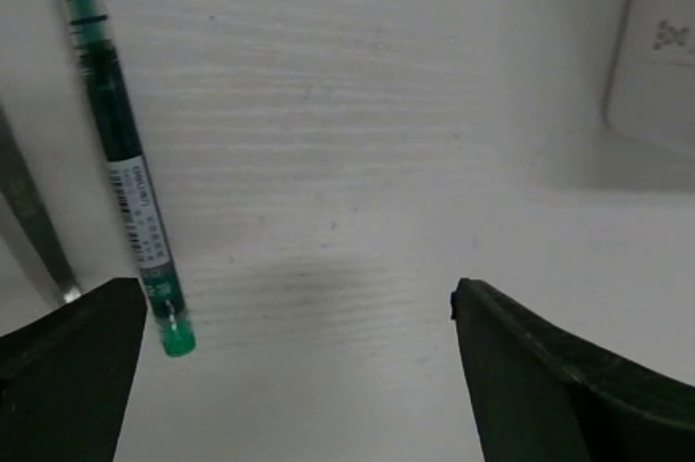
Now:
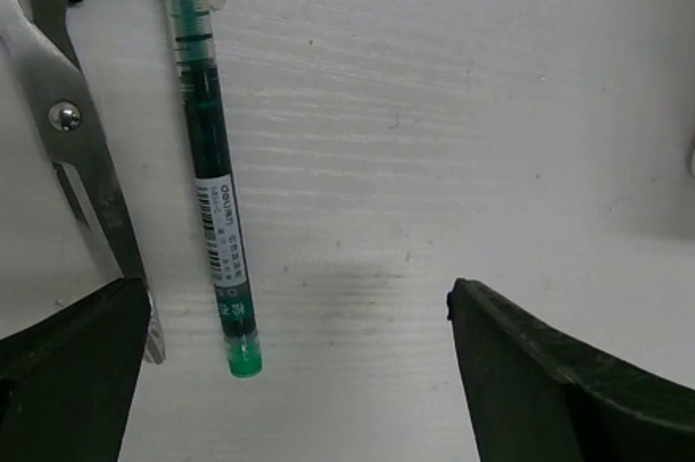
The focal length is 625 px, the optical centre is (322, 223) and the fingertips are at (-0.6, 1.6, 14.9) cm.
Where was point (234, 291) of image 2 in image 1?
[158, 271]
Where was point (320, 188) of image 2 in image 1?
[236, 163]
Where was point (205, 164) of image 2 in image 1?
[115, 146]
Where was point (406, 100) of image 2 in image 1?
[316, 70]
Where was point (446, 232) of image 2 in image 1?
[370, 199]
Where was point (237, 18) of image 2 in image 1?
out of view
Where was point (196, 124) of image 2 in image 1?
[101, 107]
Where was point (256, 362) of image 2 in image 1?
[189, 341]
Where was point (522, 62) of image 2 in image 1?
[429, 25]
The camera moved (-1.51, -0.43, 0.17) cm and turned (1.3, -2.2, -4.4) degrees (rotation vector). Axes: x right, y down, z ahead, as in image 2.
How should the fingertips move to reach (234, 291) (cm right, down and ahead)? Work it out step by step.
Match in image 1: (158, 271)
Lens distortion: small
Without the rotation = (158, 271) rotated by (-1.3, 2.2, 4.4) degrees = (179, 273)
Shift in x = 179 - 234 = -55 px
Pixels from centre = 179 - 322 = -143 px
Depth = (focal length × move right - pixels from centre × move ahead) / shift = (625 × (-1.51) - (-143) × 0.17) / (-55) = (-943.75 - (-24.31)) / (-55) = -919.44 / (-55) = 16.7 cm
Right of the camera = (x - centre x) × depth / focal length = (234 - 322) × 16.7 / 625 = -2.4 cm
Down from the camera = (y - centre y) × depth / focal length = (291 - 223) × 16.7 / 625 = 1.8 cm
Offset = (right, down, depth) - fingertips = (-2.4, 1.8, 16.7) - (-0.6, 1.6, 14.9) = (-1.8, 0.2, 1.8) cm
Between the fingers? maybe
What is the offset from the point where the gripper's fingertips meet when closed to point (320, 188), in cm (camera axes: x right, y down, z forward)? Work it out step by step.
Match in image 1: (236, 163)
Lens distortion: small
Without the rotation = (236, 163) rotated by (-1.3, 2.2, 4.4) degrees = (265, 172)
Shift in x = 265 - 320 = -55 px
Pixels from centre = 265 - 322 = -57 px
Depth = (focal length × move right - pixels from centre × move ahead) / shift = (625 × (-1.51) - (-57) × 0.17) / (-55) = (-943.75 - (-9.69)) / (-55) = -934.06 / (-55) = 17.0 cm
Right of the camera = (x - centre x) × depth / focal length = (320 - 322) × 17.0 / 625 = -0.1 cm
Down from the camera = (y - centre y) × depth / focal length = (188 - 223) × 17.0 / 625 = -1.0 cm
Offset = (right, down, depth) - fingertips = (-0.1, -1.0, 17.0) - (-0.6, 1.6, 14.9) = (0.5, -2.6, 2.1) cm
Between the fingers? no
